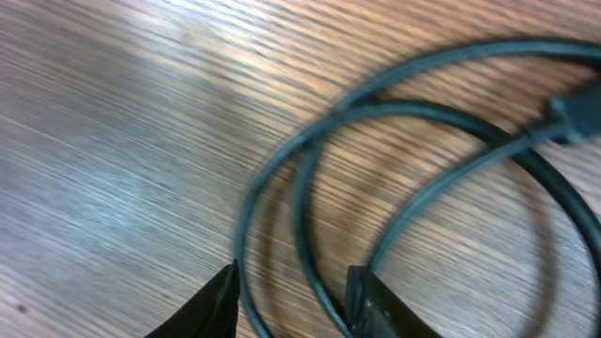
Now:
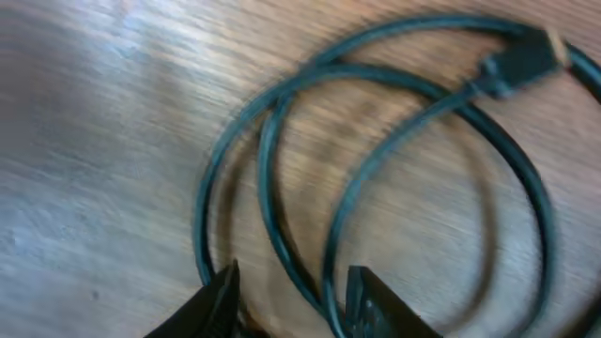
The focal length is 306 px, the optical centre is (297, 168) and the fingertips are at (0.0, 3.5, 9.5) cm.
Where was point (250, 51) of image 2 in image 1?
[312, 79]
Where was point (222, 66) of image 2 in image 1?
[282, 95]
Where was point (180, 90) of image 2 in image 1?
[241, 118]
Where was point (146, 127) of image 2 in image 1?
[208, 153]
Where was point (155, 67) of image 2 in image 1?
[218, 95]
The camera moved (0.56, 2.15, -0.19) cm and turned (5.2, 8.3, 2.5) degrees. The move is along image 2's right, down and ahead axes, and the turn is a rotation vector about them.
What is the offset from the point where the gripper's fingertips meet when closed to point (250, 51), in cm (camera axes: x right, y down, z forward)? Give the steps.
Match in image 1: (312, 79)
Lens distortion: small
Without the rotation = (312, 79) rotated by (-5.2, -8.3, -2.5) degrees = (264, 109)
Parallax in y = 109 - 51 = 58 px
Pixels from centre = 109 - 168 = -59 px
Depth = (focal length * move down - pixels from centre * move ahead) / parallax = (306 * 2.15 - (-59) * (-0.19)) / 58 = (657.9 - 11.21) / 58 = 646.69 / 58 = 11.1 cm
Right of the camera = (x - centre x) * depth / focal length = (250 - 297) * 11.1 / 306 = -1.7 cm
Down from the camera = (y - centre y) * depth / focal length = (51 - 168) * 11.1 / 306 = -4.2 cm
From the fingertips = (right, down, depth) - fingertips = (-1.7, -4.2, 11.1) - (0.0, 3.5, 9.5) = (-1.7, -7.7, 1.6) cm
Between the fingers? no
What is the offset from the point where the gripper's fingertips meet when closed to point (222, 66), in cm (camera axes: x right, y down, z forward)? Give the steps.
Match in image 1: (282, 95)
Lens distortion: small
Without the rotation = (282, 95) rotated by (-5.2, -8.3, -2.5) degrees = (235, 124)
Parallax in y = 124 - 66 = 58 px
Pixels from centre = 124 - 168 = -44 px
Depth = (focal length * move down - pixels from centre * move ahead) / parallax = (306 * 2.15 - (-44) * (-0.19)) / 58 = (657.9 - 8.36) / 58 = 649.54 / 58 = 11.2 cm
Right of the camera = (x - centre x) * depth / focal length = (222 - 297) * 11.2 / 306 = -2.7 cm
Down from the camera = (y - centre y) * depth / focal length = (66 - 168) * 11.2 / 306 = -3.7 cm
From the fingertips = (right, down, depth) - fingertips = (-2.7, -3.7, 11.2) - (0.0, 3.5, 9.5) = (-2.7, -7.2, 1.7) cm
Between the fingers? no
